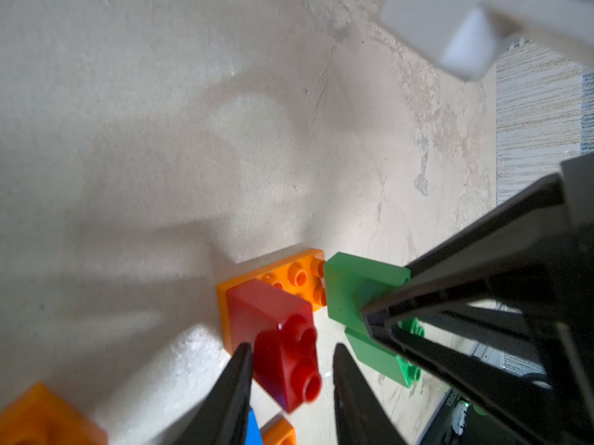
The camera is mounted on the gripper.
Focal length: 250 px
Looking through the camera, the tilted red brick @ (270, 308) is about 89 mm away.
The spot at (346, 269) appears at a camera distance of 123 mm.
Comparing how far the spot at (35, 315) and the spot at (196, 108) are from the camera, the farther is the spot at (196, 108).
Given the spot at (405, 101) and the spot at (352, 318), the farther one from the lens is the spot at (405, 101).
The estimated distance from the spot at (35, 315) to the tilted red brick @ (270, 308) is 70 mm.
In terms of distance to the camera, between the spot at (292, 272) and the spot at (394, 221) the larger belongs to the spot at (394, 221).
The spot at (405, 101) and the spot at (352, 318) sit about 183 mm from each other.
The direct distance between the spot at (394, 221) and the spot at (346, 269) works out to 106 mm.
